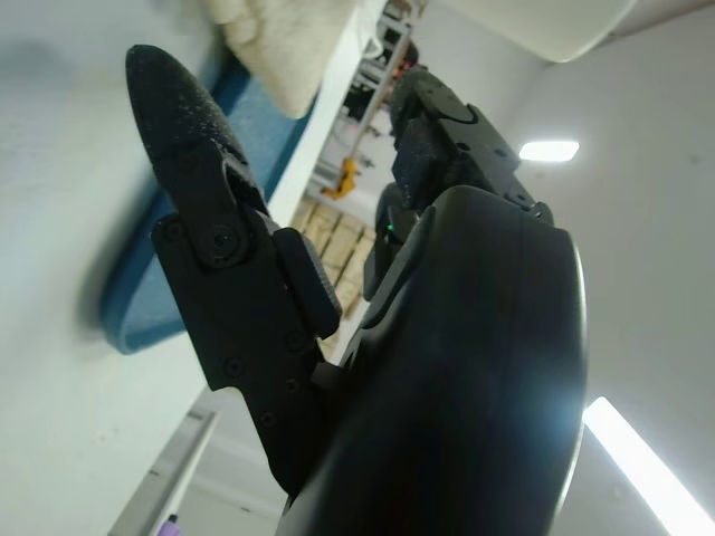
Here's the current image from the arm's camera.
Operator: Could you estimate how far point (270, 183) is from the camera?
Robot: 0.32 meters
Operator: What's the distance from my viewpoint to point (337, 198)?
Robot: 4.01 meters
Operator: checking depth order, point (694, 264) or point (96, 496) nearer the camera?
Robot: point (96, 496)
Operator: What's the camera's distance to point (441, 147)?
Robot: 0.09 meters
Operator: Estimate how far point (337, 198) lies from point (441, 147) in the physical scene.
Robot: 3.99 meters
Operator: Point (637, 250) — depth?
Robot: 2.51 meters
